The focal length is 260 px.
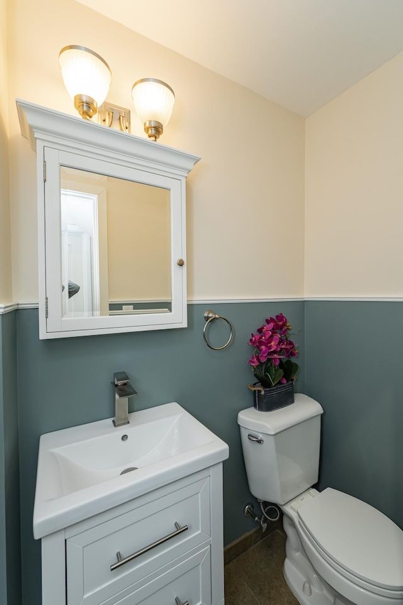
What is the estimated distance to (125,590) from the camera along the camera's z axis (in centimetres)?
69

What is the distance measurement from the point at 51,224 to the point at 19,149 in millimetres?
294

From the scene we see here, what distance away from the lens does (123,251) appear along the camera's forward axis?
105 centimetres

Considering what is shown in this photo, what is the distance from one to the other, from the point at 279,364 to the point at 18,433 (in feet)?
3.82

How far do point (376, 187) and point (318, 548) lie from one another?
1.62 metres

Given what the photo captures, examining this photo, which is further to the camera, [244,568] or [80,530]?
[244,568]

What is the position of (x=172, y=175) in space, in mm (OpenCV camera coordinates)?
(-122, -531, 1104)

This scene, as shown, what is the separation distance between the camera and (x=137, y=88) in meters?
1.02

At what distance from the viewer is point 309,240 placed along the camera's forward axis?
5.47 feet

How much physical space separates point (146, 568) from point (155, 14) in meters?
1.89

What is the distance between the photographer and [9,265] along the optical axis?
877mm

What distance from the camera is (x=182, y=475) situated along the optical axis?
750mm

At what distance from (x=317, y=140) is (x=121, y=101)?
1169 millimetres

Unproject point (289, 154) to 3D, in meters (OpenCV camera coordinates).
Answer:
(0.54, -0.89, 1.60)

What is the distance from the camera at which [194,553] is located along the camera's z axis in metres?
0.81

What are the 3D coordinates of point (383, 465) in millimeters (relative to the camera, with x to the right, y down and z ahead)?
(886, 794, 1287)

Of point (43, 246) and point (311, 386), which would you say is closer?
point (43, 246)

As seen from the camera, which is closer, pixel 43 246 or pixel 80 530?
pixel 80 530

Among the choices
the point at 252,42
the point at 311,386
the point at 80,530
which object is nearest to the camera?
the point at 80,530

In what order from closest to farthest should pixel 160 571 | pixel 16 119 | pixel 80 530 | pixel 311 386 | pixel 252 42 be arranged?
pixel 80 530
pixel 160 571
pixel 16 119
pixel 252 42
pixel 311 386

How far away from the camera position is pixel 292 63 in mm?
1279

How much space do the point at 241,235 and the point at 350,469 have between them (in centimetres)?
138

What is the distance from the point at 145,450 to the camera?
1002 millimetres
